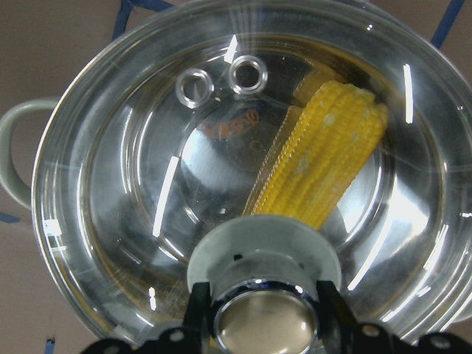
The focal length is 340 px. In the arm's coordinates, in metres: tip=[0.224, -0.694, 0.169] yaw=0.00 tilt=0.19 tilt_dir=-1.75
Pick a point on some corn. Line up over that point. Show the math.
Corn: pixel (310, 166)
Spot straight below the gripper: (262, 300)
Gap right in the picture ≈ 0.034 m
Gap up in the picture ≈ 0.044 m
Picture right, in the arm's axes = (cos(yaw), sin(yaw)) = (cos(0.00), sin(0.00)) = (1.000, 0.000)
Picture up, in the arm's axes = (-sin(yaw), cos(yaw)) = (0.000, 1.000)
Move = gap right × picture right + gap up × picture up = 0.034 × (1.000, 0.000) + 0.044 × (0.000, 1.000) = (0.034, 0.044) m
New position = tip + move = (0.224, -0.694) + (0.034, 0.044) = (0.258, -0.650) m
Distance to move = √(0.034² + 0.044²) = 0.056 m
Lined up before the move (within 0.02 m)? 0.056 ≥ 0.02, so no
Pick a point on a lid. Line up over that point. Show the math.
Lid: pixel (159, 136)
Spot straight below the gripper: (262, 300)
Gap right in the picture ≈ -0.074 m
Gap up in the picture ≈ 0.057 m
Picture right, in the arm's axes = (cos(yaw), sin(yaw)) = (cos(0.00), sin(0.00)) = (1.000, 0.000)
Picture up, in the arm's axes = (-sin(yaw), cos(yaw)) = (0.000, 1.000)
Move = gap right × picture right + gap up × picture up = -0.074 × (1.000, 0.000) + 0.057 × (0.000, 1.000) = (-0.074, 0.057) m
New position = tip + move = (0.224, -0.694) + (-0.074, 0.057) = (0.150, -0.637) m
Distance to move = √((-0.074)² + 0.057²) = 0.093 m
Lined up before the move (within 0.02 m)? 0.093 ≥ 0.02, so no
